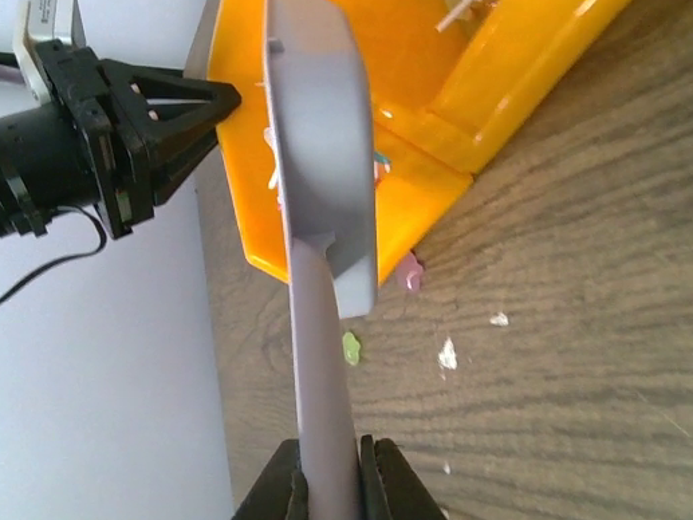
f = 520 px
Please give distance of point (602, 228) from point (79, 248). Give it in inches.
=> 27.6
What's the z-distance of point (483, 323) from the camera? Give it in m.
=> 0.238
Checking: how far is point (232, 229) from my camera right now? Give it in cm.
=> 58.4
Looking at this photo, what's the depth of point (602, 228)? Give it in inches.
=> 7.2
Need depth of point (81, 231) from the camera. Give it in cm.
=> 71.9
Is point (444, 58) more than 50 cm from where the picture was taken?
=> No.
